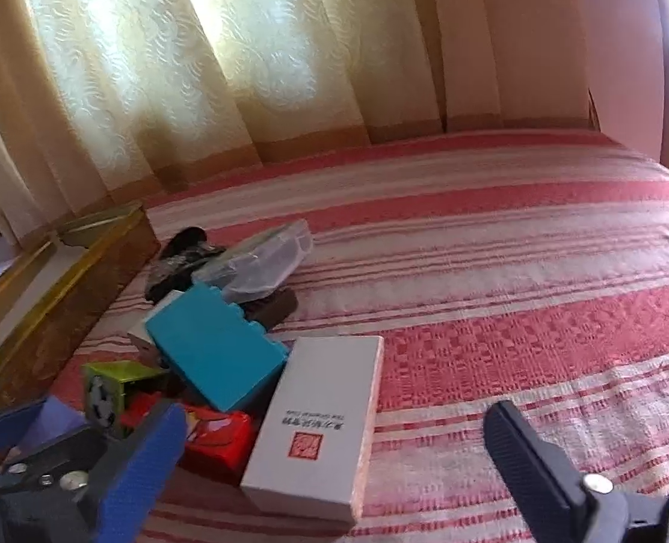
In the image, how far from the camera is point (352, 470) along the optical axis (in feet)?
0.36

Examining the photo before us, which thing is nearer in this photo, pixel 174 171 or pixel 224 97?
pixel 224 97

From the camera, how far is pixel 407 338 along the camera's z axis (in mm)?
190

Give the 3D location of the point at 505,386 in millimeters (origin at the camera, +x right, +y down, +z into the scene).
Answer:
(79, 52, 151)

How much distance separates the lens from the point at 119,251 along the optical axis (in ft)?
0.99

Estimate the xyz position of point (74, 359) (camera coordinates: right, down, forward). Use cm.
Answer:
(-20.4, 6.5, 23.2)

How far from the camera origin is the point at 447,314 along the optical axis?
19.9 cm

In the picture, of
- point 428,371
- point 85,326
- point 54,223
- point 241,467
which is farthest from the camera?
point 54,223

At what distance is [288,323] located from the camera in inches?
8.64

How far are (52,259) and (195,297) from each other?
14.56 inches

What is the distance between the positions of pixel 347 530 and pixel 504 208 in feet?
0.88

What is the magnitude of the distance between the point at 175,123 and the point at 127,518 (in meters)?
0.51

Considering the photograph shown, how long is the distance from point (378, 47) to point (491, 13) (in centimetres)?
16.1

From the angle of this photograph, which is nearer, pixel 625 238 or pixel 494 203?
pixel 625 238

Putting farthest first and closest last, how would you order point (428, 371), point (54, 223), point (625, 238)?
point (54, 223) → point (625, 238) → point (428, 371)

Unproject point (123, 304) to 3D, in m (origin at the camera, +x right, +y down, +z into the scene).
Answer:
(-0.184, 0.026, 0.284)

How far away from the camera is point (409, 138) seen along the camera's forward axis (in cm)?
48.2

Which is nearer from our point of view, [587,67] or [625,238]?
[625,238]

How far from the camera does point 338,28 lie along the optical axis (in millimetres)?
402

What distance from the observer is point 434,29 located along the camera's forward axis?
0.39m

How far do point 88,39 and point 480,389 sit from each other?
24.34 inches

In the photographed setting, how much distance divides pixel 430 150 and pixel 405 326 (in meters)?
0.31

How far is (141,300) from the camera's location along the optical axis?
0.28 meters
